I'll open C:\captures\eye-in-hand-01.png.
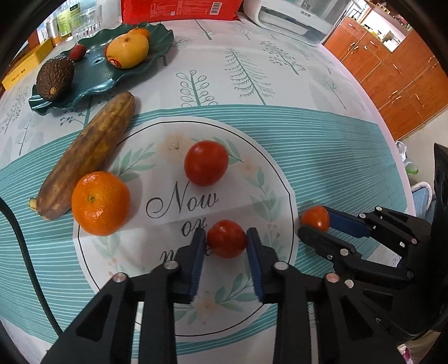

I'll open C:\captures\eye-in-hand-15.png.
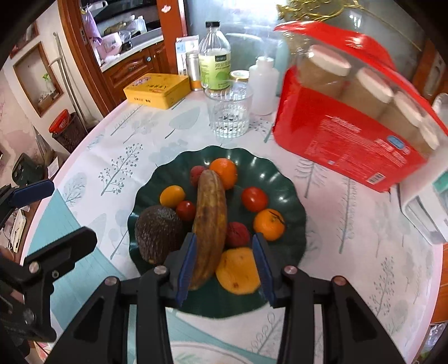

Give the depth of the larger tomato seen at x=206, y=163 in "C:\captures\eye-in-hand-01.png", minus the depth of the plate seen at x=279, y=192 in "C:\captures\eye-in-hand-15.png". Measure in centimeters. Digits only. -11.5
